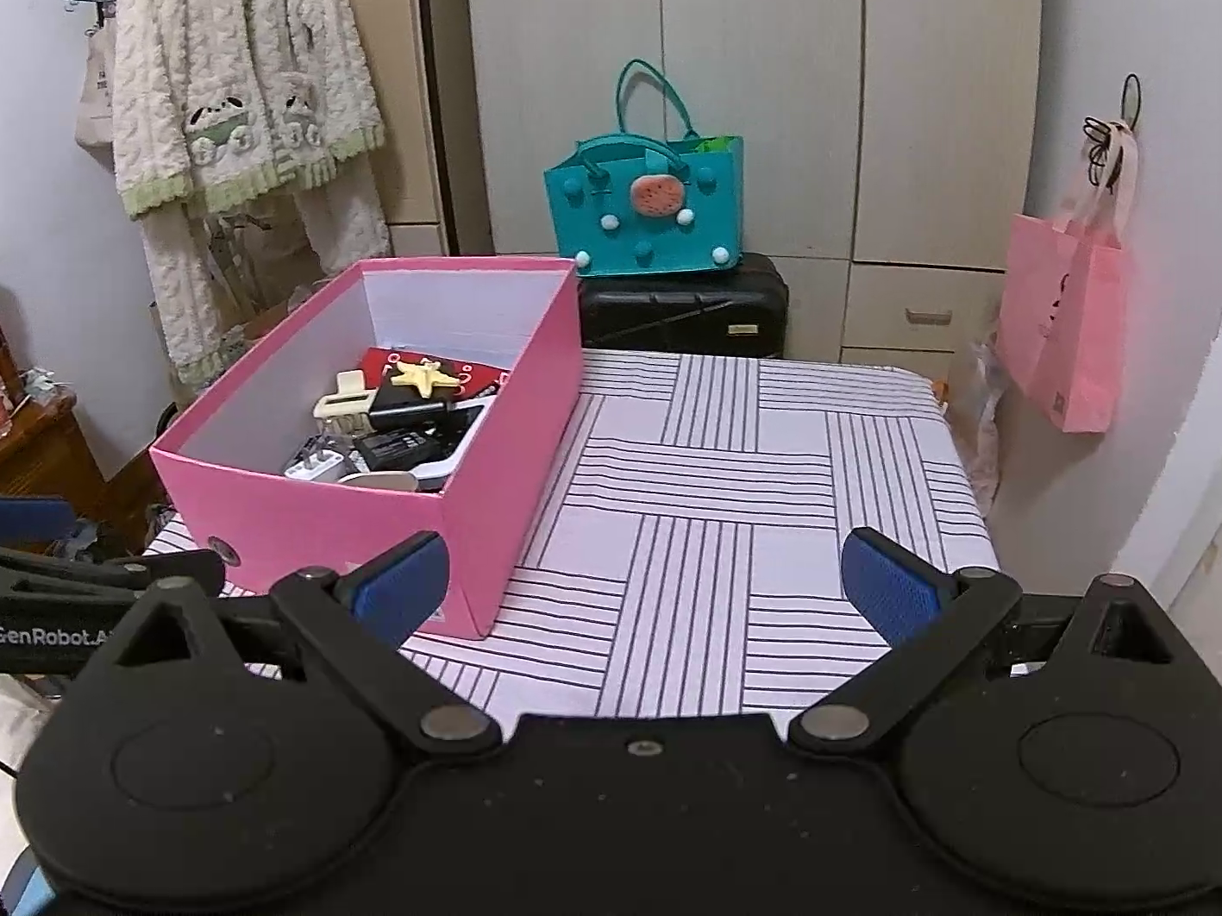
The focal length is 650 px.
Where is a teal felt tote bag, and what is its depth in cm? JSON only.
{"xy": [647, 209], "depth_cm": 98.8}
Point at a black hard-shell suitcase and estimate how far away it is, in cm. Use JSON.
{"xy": [682, 307], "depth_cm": 105.3}
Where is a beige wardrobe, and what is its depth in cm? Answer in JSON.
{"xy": [747, 10], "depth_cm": 97.8}
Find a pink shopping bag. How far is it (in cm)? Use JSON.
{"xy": [1065, 311], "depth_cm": 78.3}
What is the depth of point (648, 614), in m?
0.358
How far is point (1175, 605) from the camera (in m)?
0.661
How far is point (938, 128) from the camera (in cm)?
103.9
